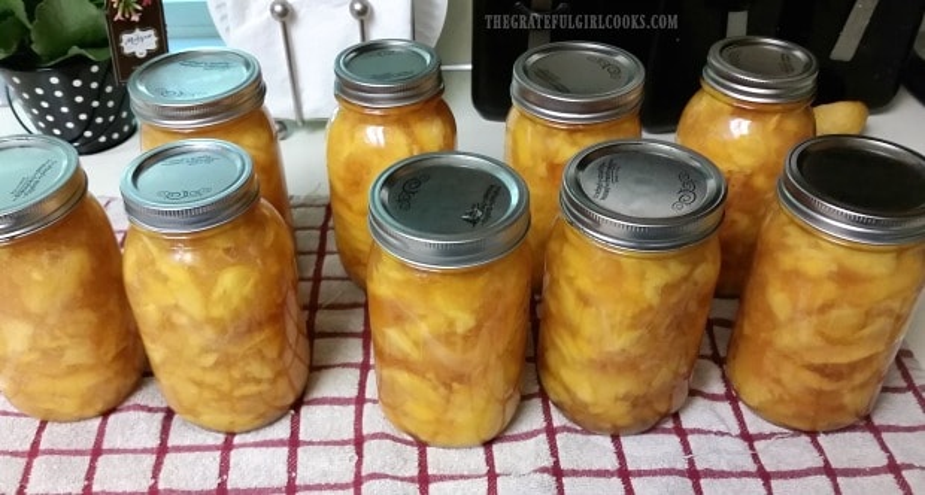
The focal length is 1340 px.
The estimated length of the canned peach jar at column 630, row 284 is 17 centimetres.
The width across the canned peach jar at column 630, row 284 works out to 10 centimetres.
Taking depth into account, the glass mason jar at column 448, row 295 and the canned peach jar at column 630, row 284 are 10 centimetres apart.
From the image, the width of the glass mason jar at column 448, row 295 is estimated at 9 centimetres.
